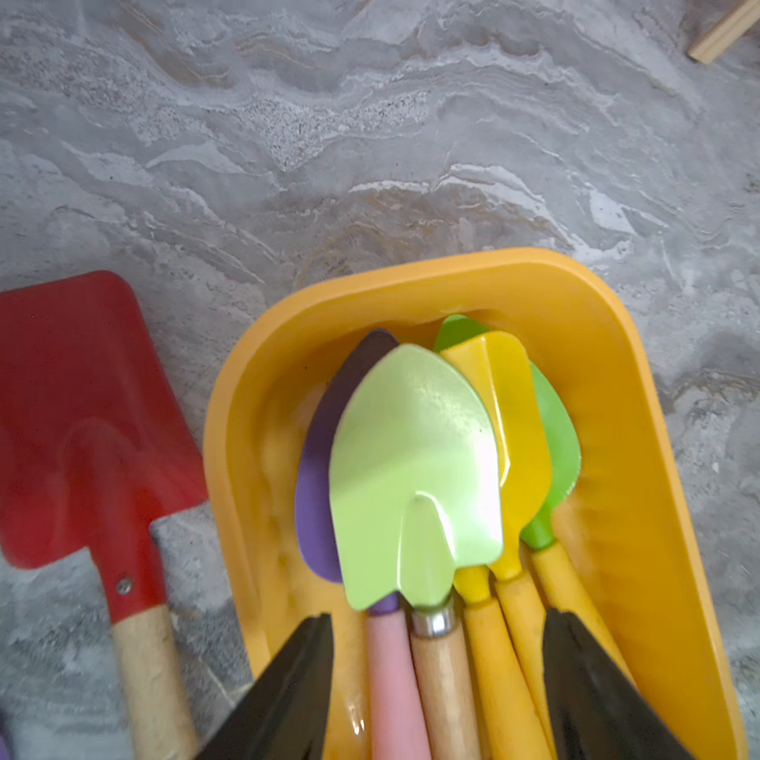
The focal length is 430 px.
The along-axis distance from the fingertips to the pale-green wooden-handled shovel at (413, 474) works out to 7 centimetres.
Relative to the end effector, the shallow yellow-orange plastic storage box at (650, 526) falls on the right.
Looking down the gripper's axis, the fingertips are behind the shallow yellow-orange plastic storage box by 8 centimetres.
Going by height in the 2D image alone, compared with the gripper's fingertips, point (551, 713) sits lower.
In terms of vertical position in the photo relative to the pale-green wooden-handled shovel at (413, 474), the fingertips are further down.
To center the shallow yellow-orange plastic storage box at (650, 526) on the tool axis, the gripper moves 9 centimetres right and 5 centimetres down.
